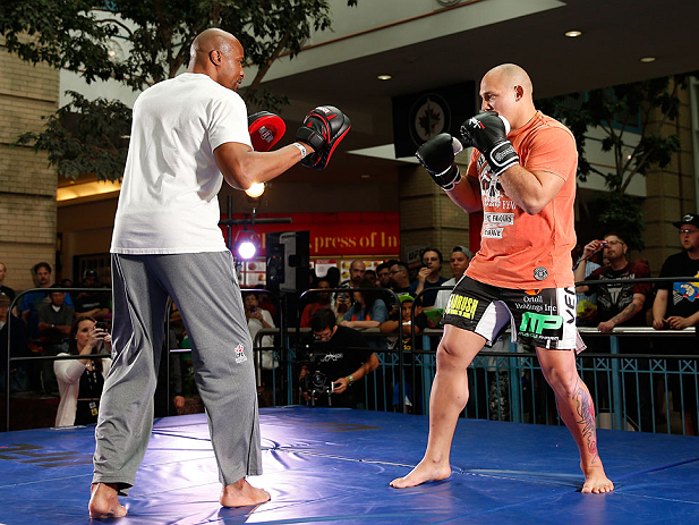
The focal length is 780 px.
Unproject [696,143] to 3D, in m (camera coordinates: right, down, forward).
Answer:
(10.15, -3.48, 22.95)

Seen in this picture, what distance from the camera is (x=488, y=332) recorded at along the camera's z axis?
9.92 feet

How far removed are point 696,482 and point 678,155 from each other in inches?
835

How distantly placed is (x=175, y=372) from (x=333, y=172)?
32.9ft

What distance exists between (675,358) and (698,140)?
20.5 meters

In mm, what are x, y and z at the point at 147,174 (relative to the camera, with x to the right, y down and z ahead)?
(-688, -302, 2677)

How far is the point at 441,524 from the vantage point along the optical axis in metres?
2.44

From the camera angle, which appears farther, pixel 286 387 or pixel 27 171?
pixel 27 171

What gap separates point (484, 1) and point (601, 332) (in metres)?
4.06

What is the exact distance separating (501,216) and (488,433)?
6.22 feet

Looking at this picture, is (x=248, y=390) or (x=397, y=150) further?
(x=397, y=150)

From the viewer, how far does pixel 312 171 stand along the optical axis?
54.1 ft

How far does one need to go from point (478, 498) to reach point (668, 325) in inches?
133

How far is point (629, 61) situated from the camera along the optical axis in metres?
9.45

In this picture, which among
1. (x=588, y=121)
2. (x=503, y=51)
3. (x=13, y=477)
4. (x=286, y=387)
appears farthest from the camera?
(x=588, y=121)

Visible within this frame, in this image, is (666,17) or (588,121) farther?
(588,121)

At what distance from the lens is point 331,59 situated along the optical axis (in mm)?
9547

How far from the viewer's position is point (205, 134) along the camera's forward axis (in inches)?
105

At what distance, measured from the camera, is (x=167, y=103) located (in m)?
2.68

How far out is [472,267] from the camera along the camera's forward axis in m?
3.11

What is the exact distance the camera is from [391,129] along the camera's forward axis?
12850 millimetres

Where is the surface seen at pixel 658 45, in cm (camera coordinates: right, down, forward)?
(347, -243, 878)

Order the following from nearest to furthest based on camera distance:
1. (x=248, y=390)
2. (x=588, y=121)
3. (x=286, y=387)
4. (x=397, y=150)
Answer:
(x=248, y=390) → (x=286, y=387) → (x=397, y=150) → (x=588, y=121)
